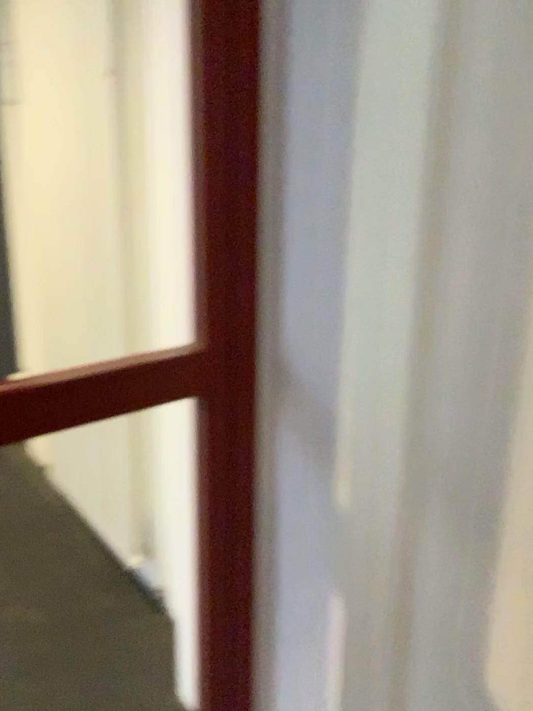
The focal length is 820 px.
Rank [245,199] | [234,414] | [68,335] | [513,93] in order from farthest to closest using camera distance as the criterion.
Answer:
[68,335], [234,414], [245,199], [513,93]

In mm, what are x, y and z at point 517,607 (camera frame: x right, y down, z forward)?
(450, 451, 1454)

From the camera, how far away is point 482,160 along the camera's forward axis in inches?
53.0

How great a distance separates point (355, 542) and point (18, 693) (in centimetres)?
117

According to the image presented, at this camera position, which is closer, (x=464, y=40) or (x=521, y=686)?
(x=464, y=40)

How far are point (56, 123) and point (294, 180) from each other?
1.21 m

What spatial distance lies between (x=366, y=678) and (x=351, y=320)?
2.71ft

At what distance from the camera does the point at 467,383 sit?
1.45 m

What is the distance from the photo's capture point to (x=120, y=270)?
2.28m

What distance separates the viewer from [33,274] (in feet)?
9.08

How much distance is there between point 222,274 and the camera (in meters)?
1.58

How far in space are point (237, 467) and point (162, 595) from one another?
38.8 inches

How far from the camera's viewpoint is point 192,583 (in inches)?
69.3

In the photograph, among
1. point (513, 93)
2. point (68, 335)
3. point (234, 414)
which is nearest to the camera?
point (513, 93)

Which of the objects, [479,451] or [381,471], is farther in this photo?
[381,471]

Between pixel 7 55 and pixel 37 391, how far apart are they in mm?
1663

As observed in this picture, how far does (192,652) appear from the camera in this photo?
181cm

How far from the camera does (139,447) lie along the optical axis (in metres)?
2.34

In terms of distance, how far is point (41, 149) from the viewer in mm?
2542

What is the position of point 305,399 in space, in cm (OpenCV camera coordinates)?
(8, 8, 156)

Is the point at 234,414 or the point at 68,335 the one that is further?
the point at 68,335

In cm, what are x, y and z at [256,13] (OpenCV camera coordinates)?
(-2, -61, 146)

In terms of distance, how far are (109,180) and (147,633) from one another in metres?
1.35
